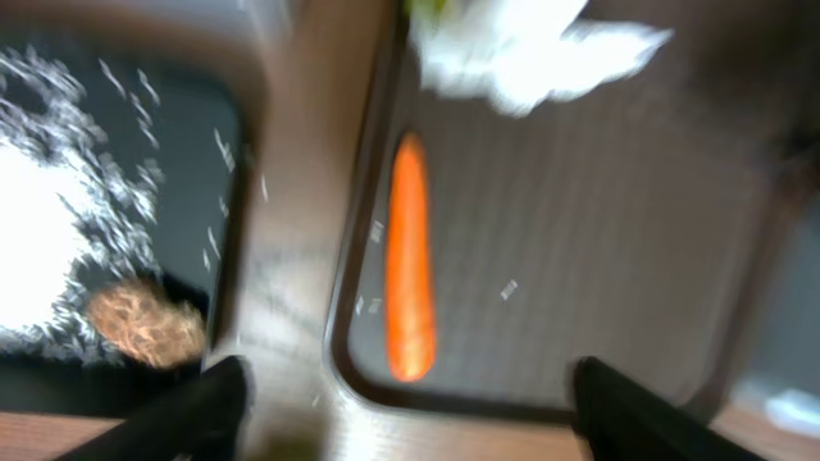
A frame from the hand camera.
Input: What move, in cm along the camera axes (x right, y down, z forward), would bring the gripper's fingertips exactly to the white tissue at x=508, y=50?
Output: (5.3, -13.4, 13.4)
Input: Express the orange carrot's location in a fingertip-centered frame whose axes match the camera (x right, y down, z forward). Units: cm.
Output: (-0.2, -0.7, 15.3)
